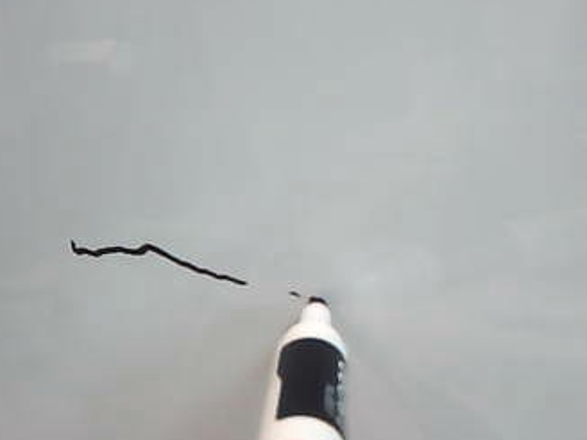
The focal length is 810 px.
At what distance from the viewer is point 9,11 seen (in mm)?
216

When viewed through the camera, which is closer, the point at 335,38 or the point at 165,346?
the point at 335,38

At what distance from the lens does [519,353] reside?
16.5 cm

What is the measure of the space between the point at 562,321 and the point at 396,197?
43 millimetres

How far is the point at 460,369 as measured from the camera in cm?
17.3

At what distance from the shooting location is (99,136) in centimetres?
21.2

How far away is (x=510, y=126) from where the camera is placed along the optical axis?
0.505ft

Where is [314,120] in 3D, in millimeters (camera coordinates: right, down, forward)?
(5, -21, 177)

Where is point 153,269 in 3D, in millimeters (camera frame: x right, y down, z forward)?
(-36, 13, 214)

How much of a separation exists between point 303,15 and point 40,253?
0.361ft

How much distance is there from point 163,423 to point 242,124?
0.303 feet

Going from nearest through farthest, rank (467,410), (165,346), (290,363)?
(290,363), (467,410), (165,346)

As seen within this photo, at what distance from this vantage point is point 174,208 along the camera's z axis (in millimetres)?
205

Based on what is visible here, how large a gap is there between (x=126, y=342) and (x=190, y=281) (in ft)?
0.109

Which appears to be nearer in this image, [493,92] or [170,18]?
[493,92]

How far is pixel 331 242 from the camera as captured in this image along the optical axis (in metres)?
0.182

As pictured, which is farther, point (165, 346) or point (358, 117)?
point (165, 346)

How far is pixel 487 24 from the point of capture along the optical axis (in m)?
0.152

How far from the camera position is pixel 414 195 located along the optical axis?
0.169 metres

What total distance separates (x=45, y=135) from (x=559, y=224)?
13.6 centimetres

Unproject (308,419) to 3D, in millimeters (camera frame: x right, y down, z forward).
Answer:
(2, 33, 131)

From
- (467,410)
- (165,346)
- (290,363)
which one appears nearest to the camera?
(290,363)

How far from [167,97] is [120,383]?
0.283 feet
